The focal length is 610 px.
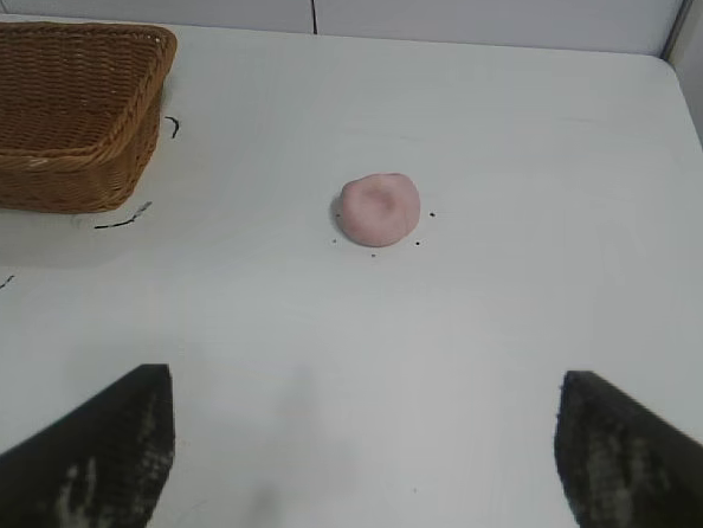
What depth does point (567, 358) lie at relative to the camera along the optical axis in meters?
0.408

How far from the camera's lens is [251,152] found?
558mm

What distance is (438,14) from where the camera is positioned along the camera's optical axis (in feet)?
2.157

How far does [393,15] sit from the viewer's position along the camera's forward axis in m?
0.665

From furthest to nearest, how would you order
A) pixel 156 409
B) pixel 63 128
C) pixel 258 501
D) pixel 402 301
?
pixel 63 128 > pixel 402 301 > pixel 258 501 > pixel 156 409

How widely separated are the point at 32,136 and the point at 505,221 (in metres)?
0.432

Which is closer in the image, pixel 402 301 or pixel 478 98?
pixel 402 301

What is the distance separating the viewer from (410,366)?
0.405 m

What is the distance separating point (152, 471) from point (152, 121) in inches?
18.73

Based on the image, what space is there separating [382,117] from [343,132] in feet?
0.148

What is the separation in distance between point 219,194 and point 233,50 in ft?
0.793

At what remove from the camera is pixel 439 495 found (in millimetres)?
348

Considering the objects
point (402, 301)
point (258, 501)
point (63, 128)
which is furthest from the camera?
point (63, 128)

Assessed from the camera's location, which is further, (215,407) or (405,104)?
(405,104)

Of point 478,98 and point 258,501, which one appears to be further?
point 478,98

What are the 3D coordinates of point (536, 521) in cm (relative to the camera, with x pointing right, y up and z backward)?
(10.2, -14.2, -33.8)

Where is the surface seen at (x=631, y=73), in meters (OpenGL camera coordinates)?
(0.299, 0.203, -0.644)

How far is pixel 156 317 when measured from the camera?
1.426ft

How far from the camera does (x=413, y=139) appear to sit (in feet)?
1.869

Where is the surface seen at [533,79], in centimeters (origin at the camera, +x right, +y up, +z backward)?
(19.2, 19.5, -63.7)

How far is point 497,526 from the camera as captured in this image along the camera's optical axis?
337mm

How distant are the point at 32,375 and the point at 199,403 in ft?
0.370

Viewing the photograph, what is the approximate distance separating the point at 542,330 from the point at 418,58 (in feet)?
1.218
